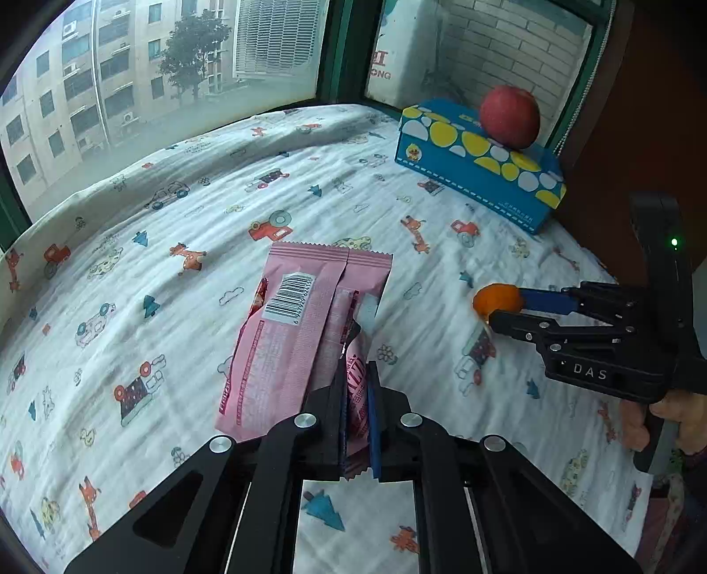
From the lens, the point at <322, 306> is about 12.8 centimeters away.
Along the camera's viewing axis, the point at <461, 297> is 21.8 centimeters out.
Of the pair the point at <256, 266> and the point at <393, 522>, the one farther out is the point at <256, 266>.
